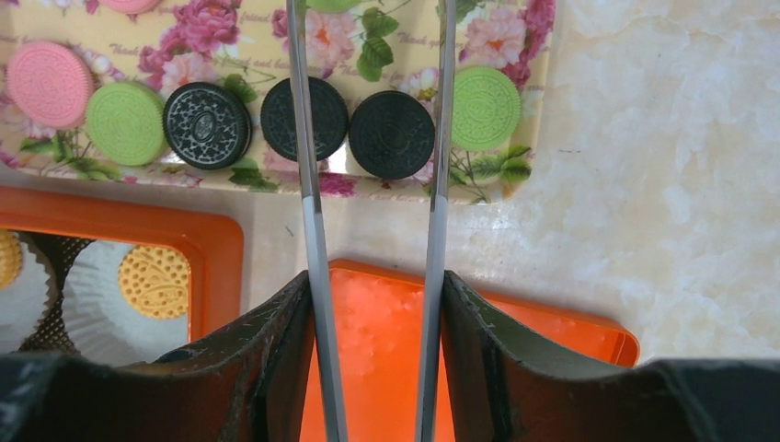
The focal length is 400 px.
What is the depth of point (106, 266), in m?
0.235
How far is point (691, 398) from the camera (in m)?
0.033
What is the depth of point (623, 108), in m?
0.224
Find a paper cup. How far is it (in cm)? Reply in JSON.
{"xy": [120, 338], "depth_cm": 24.1}
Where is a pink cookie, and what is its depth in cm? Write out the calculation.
Pixel: (50, 75)
Edge pixels: (36, 121), (61, 46)
Apparent size = √((61 − 36)² + (121 − 46)²) = 79 px
Real size ≈ 4.4 cm
Distance from the camera = focal length × real size ÷ apparent size = 400 × 4.4 ÷ 79 = 22.3 cm
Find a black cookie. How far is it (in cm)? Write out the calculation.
Pixel: (391, 129)
Edge pixels: (391, 91), (391, 179)
Apparent size = 179 − 91 = 88 px
Real size ≈ 4.6 cm
Distance from the camera = focal length × real size ÷ apparent size = 400 × 4.6 ÷ 88 = 20.9 cm
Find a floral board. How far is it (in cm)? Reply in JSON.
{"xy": [201, 40], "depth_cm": 21.2}
